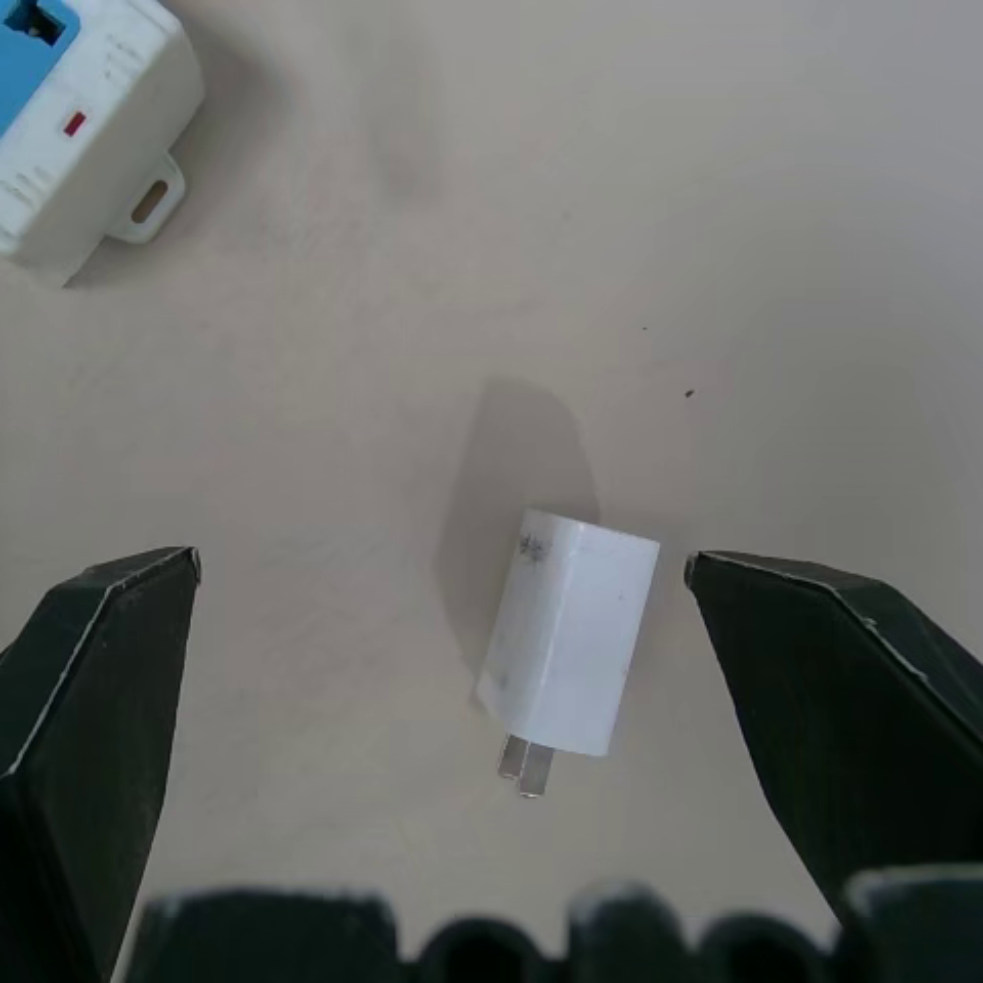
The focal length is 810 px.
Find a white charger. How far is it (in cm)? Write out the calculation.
Position in the image: (556, 670)
Opposite edges: (492, 642), (625, 678)
Size in pixels = √((625 - 492)² + (678 - 642)²) = 138 px
Actual size ≈ 3.2 cm
Distance from the camera = focal length · actual size / size in pixels = 810 · 3.2 / 138 = 18.8 cm
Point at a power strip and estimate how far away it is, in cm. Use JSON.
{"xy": [27, 113], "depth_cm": 15.2}
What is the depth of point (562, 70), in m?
0.198
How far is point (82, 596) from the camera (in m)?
0.075
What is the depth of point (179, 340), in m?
0.192
